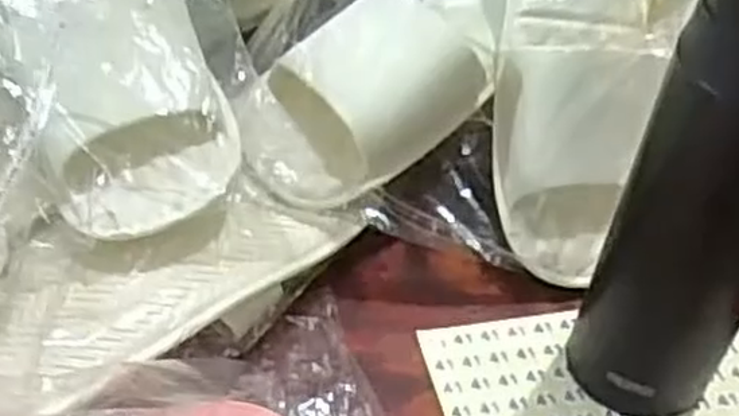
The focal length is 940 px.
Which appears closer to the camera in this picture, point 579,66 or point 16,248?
point 16,248

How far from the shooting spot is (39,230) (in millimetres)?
435

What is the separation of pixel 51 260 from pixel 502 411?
22.8 centimetres

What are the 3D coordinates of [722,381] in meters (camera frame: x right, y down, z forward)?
(0.167, 0.085, 0.480)

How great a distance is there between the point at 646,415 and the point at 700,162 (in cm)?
15.2

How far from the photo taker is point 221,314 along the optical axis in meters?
0.434

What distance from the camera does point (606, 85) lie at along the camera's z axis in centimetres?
48.7

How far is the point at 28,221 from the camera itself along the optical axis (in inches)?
17.06

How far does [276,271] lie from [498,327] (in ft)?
0.399

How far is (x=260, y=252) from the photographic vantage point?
1.500ft

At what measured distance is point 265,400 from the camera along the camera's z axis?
0.440 metres

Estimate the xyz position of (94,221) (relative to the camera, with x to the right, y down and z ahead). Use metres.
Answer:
(-0.130, 0.006, 0.430)

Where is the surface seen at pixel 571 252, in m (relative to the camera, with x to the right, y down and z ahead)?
(0.103, 0.024, 0.515)

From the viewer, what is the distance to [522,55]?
1.662ft

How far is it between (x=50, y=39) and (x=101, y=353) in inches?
5.96

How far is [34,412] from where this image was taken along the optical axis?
0.373 m

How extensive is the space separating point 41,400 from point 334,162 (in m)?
0.197

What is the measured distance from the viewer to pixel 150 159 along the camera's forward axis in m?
0.454

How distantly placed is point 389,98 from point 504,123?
8.2 centimetres
